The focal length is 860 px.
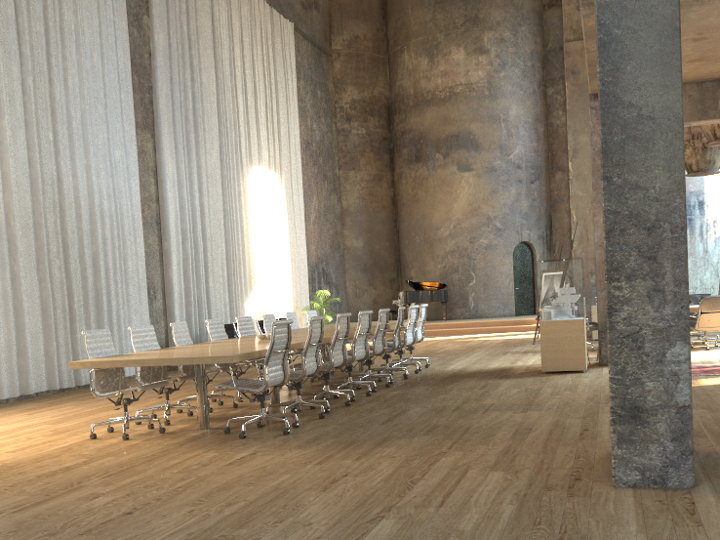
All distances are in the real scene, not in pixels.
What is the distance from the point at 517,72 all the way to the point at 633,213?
2279 centimetres

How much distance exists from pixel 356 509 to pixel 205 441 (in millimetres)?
3039

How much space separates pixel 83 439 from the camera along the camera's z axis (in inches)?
314

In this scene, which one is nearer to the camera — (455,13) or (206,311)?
(206,311)

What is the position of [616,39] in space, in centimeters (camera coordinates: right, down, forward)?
(142, -127, 492)

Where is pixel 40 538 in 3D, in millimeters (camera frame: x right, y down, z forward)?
(-1708, 1430, 4467)

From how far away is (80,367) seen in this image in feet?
24.9

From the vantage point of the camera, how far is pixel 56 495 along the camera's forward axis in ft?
18.2

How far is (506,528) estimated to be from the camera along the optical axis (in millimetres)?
4137

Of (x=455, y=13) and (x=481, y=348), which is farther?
(x=455, y=13)

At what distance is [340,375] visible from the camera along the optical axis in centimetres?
1322

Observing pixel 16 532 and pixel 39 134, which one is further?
pixel 39 134

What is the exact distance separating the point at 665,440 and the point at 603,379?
19.4 feet

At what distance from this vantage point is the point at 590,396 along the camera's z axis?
352 inches

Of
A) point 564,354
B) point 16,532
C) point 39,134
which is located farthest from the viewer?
point 39,134

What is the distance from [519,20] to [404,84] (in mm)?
3921

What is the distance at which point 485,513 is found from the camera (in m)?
4.46

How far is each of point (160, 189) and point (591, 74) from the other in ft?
28.2

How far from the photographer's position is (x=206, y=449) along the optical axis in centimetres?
702

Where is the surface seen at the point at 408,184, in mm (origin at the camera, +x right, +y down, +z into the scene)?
(1535, -2693, 27655)

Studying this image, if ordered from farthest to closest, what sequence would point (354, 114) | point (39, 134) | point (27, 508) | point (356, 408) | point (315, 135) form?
point (354, 114) > point (315, 135) > point (39, 134) > point (356, 408) > point (27, 508)

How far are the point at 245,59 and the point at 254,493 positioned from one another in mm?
16719

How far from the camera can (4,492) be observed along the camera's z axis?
226 inches
